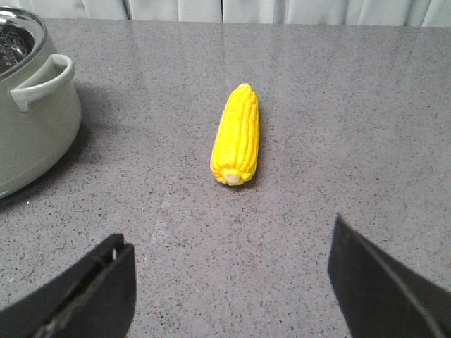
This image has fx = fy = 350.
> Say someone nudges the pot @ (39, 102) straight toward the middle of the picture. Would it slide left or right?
right
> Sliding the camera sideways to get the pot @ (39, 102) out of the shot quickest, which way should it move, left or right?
right
